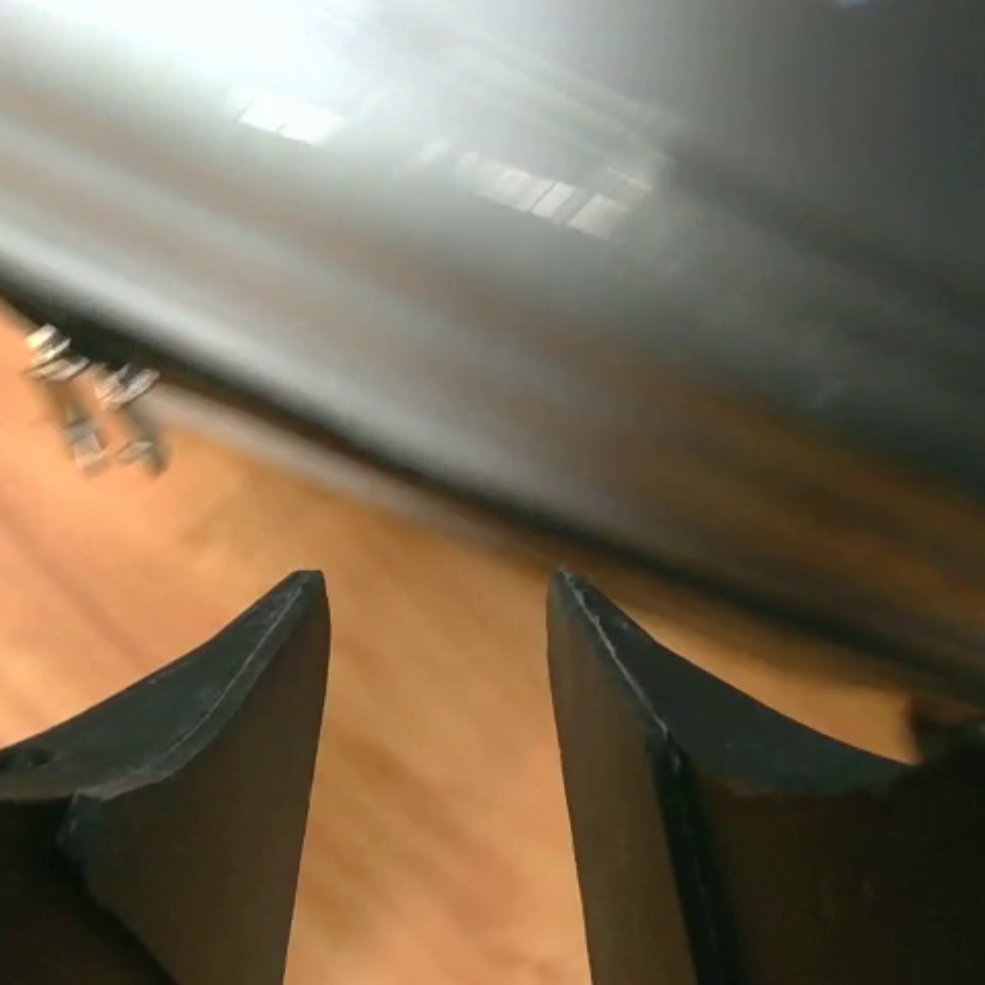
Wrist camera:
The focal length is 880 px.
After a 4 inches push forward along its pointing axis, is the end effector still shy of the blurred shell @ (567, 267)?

No

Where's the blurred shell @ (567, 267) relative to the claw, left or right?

Right

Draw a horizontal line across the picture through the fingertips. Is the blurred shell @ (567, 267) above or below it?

Above

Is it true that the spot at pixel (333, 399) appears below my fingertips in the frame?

No

